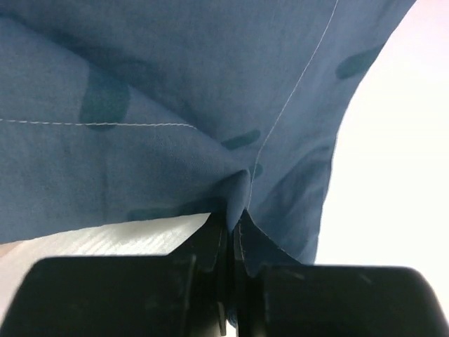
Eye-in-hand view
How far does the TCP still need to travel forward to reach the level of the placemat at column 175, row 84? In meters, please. 0.027 m.
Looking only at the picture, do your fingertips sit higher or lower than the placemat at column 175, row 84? Lower.
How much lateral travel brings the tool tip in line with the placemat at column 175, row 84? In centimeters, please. Left 2.5 cm.
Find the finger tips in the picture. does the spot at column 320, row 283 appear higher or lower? Lower.
